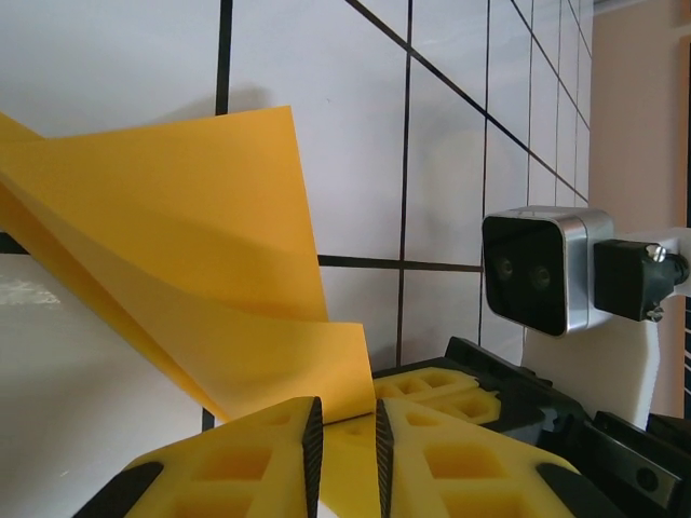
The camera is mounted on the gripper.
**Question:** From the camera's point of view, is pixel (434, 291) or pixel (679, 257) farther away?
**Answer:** Pixel (434, 291) is further.

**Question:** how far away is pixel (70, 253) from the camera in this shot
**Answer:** I'd say 8.9 cm.

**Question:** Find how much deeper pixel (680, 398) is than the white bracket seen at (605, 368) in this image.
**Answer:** by 44.0 cm

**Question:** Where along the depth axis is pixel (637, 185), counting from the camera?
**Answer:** It's about 61.4 cm away.

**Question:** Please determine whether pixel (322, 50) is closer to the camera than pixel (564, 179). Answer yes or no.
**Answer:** yes

